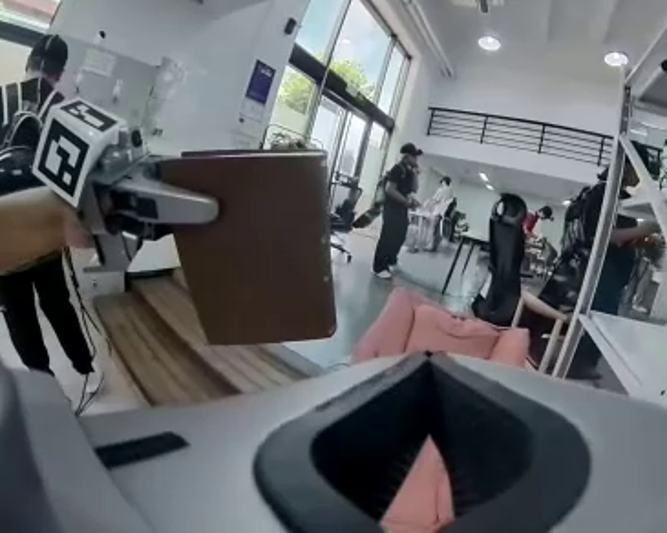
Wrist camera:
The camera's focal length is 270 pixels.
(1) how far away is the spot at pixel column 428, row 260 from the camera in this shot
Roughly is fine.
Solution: 15 feet.
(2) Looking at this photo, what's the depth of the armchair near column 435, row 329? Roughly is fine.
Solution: 4 feet.
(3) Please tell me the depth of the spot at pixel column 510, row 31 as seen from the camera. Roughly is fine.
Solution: 12 feet.
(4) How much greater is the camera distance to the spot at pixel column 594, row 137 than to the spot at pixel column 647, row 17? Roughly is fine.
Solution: 7 feet.
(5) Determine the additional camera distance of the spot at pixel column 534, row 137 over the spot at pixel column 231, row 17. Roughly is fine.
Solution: 7 feet.
